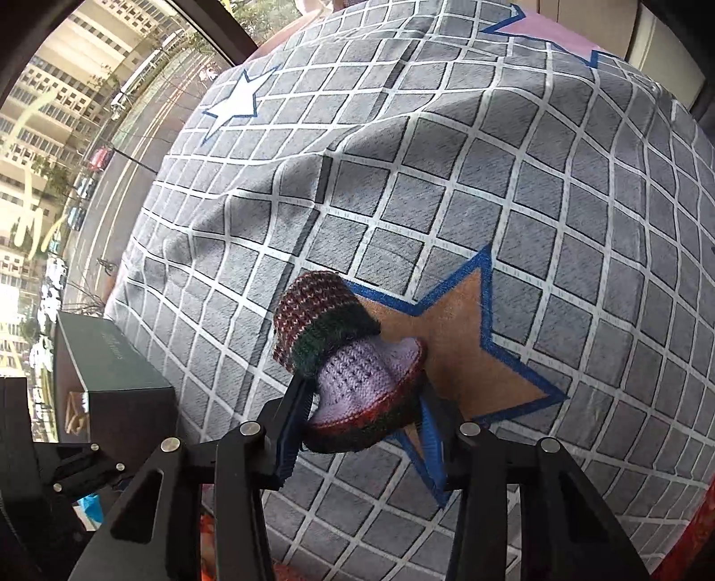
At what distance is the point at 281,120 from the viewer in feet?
0.69

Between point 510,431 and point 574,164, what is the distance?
0.615ft

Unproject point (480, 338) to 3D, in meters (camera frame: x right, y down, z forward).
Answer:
(0.068, 0.019, 0.147)

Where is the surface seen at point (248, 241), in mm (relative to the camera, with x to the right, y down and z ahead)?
(-91, -53, 207)

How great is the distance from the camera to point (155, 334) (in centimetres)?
23.8

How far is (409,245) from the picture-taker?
167 mm

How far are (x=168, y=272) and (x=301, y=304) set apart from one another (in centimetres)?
21.4

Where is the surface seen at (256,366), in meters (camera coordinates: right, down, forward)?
(-0.076, 0.045, 0.189)

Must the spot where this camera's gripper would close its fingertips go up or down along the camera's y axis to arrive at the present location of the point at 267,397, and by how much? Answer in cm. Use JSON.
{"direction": "down", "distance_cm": 3.0}

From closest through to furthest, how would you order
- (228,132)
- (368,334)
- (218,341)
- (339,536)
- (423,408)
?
1. (423,408)
2. (368,334)
3. (339,536)
4. (218,341)
5. (228,132)

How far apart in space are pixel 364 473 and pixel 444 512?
6.0cm

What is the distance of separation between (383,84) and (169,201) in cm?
26.9

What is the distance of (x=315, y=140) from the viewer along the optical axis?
185 mm

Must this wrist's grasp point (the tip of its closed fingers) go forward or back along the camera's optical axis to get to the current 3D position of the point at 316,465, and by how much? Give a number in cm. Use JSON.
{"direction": "forward", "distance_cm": 3.6}

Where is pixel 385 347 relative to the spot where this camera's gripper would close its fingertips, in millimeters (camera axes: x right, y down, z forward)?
(9, -19, -15)

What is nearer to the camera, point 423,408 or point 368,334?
point 423,408

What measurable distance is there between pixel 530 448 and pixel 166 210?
0.38 m

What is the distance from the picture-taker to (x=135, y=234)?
28.0 centimetres

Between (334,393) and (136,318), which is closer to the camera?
(334,393)

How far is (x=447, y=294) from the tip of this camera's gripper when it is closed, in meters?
0.07

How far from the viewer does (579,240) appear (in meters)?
0.13

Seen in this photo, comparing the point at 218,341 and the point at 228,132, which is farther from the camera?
the point at 228,132

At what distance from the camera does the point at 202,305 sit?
21.5cm

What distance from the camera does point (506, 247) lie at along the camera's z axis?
148 millimetres

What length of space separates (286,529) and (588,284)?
283 millimetres

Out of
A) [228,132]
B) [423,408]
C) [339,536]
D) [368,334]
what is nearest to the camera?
[423,408]

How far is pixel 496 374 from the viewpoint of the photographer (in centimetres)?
14.1
